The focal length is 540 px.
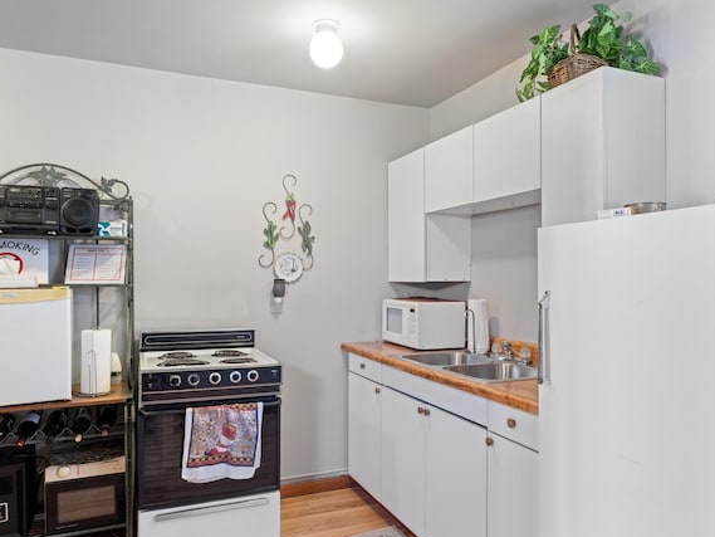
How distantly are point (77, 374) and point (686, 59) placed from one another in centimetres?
317

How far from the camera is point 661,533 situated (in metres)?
1.39

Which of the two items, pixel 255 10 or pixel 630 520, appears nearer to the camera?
pixel 630 520

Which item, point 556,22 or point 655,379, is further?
point 556,22

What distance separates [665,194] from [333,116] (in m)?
2.08

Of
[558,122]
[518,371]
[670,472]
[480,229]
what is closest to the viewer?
[670,472]

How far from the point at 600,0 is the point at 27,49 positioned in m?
2.79

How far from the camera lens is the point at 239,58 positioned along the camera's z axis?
293 cm

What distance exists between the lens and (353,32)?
260 centimetres

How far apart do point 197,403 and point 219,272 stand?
93cm

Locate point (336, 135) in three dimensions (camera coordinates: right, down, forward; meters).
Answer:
(-0.14, -0.87, 3.53)

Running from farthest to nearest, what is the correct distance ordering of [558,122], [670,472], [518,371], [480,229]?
1. [480,229]
2. [518,371]
3. [558,122]
4. [670,472]

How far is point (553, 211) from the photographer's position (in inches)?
86.7

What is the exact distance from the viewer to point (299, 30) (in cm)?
259

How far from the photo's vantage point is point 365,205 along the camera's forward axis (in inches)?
142

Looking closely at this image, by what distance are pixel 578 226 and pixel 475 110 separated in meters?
1.79

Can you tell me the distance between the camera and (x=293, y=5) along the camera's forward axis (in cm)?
236

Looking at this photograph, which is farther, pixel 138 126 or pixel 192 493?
pixel 138 126

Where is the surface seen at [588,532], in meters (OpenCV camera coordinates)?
(0.70, 0.80, 1.62)

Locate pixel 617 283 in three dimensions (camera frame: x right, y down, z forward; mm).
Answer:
(739, 43, 1532)

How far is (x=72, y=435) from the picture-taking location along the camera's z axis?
277 cm

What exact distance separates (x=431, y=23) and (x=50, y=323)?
221cm

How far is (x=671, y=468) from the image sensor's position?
1.37 meters
